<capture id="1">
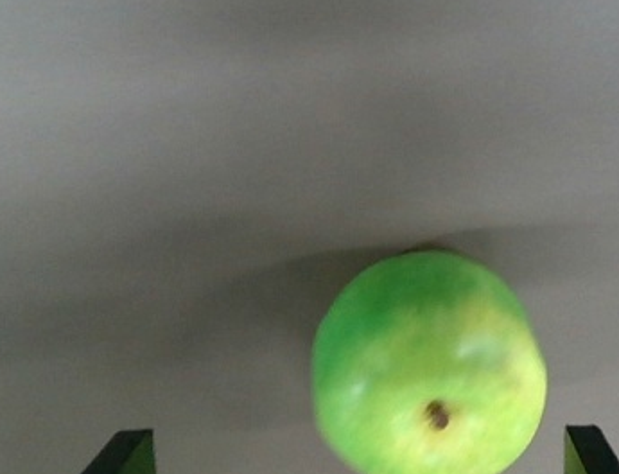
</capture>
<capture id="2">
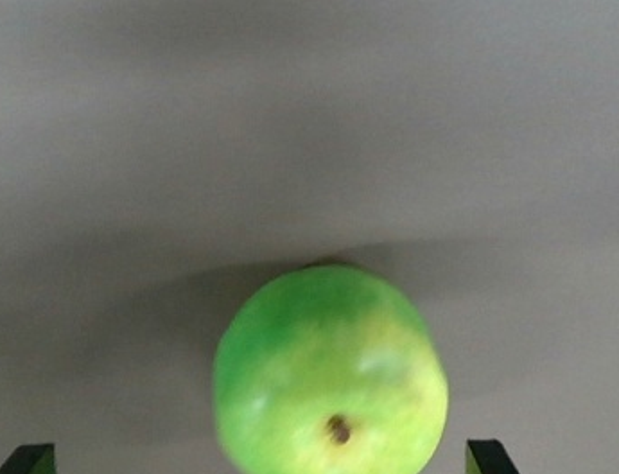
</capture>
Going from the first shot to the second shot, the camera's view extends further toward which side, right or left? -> right
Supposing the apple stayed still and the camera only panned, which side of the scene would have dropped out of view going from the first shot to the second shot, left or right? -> left
